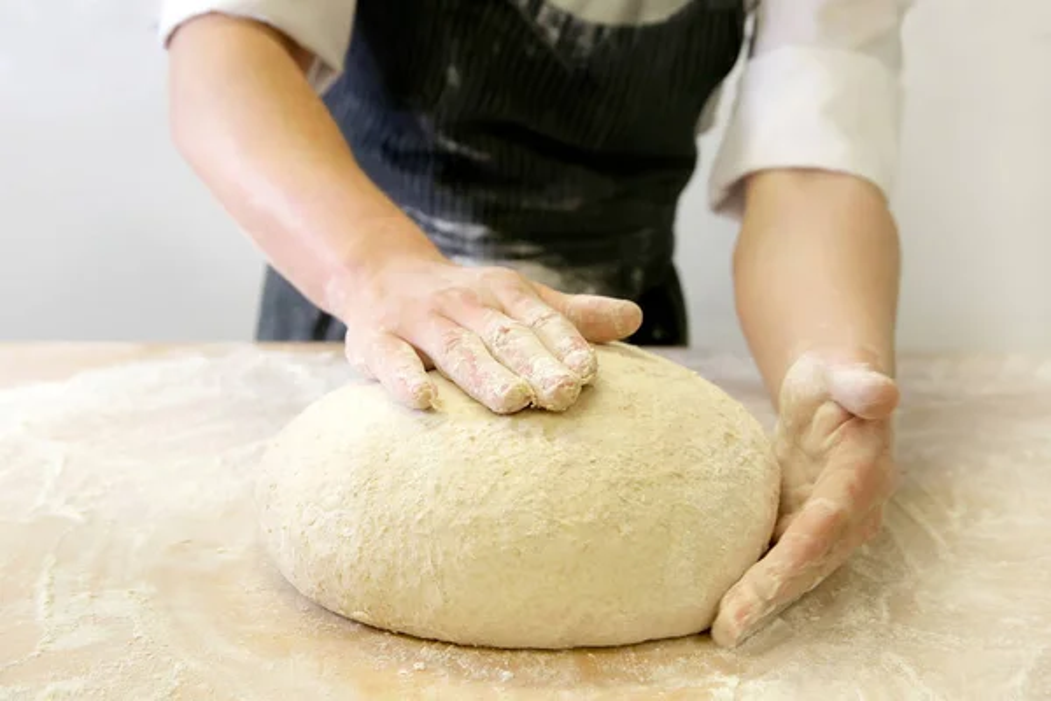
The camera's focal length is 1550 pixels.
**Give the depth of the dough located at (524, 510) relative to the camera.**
94.5 centimetres

